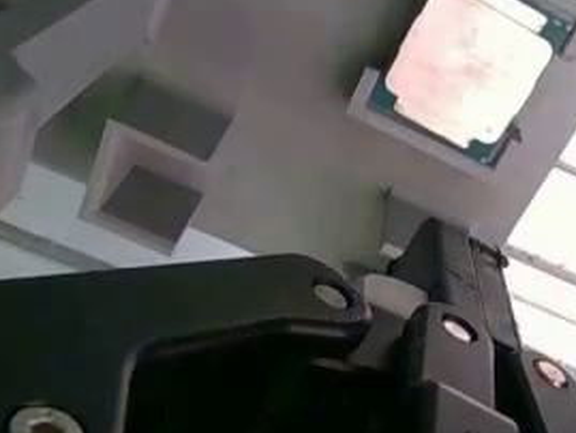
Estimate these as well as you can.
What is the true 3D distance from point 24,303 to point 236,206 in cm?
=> 23.4
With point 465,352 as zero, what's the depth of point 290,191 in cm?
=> 19.9
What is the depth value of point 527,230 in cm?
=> 31.2
